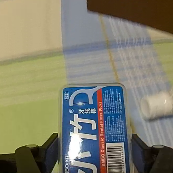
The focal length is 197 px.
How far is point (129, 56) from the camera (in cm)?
29.5
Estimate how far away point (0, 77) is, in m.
0.27
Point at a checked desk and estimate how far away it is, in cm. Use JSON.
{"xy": [8, 49], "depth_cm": 29.5}
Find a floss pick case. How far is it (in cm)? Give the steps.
Location: (96, 133)
Opposite edges: (59, 138), (128, 136)
Size in pixels = sqrt((128 - 59)^2 + (138 - 136)^2) = 69 px
Real size: about 4.8 cm
Distance from the camera = focal length * real size / size in pixels = 197 * 4.8 / 69 = 13.7 cm
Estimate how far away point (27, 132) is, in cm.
23.3
